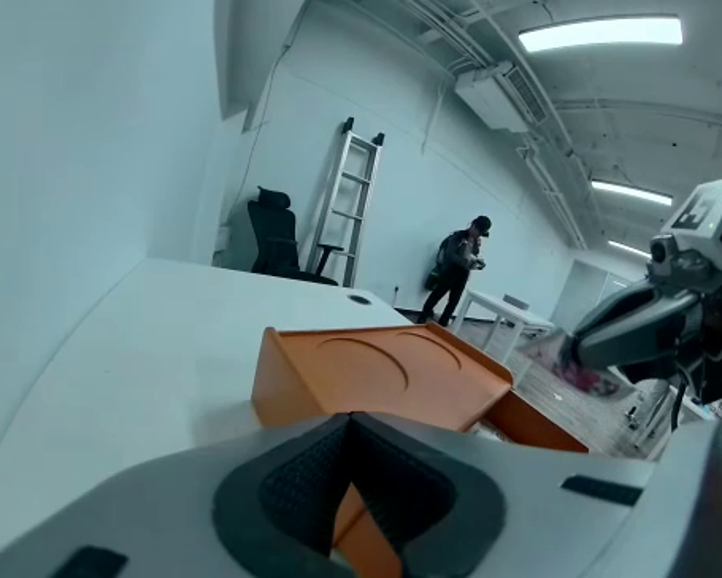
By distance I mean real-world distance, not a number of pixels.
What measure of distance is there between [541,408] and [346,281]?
247.3 centimetres

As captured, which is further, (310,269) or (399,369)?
(310,269)

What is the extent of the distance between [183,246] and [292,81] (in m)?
1.95

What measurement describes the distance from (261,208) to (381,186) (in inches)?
54.05

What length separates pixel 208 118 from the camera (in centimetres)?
73.1

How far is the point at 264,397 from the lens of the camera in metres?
0.18

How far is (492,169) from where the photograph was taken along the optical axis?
3.31 meters

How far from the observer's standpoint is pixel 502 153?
3.31 meters

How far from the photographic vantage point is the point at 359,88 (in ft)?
6.79

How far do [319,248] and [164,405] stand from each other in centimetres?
216.8

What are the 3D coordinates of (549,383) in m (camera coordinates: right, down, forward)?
(2.590, 1.262, 2.668)

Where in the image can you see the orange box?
[380, 370]

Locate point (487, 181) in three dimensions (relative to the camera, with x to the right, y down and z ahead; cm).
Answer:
(197.8, -167.3, 334.5)

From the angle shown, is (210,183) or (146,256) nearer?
(146,256)

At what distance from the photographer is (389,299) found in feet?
10.43

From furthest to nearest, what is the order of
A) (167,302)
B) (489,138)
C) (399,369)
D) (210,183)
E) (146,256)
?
(489,138) > (210,183) > (146,256) > (167,302) > (399,369)

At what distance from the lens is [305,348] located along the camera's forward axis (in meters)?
0.19

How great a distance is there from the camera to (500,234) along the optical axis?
3.88 metres
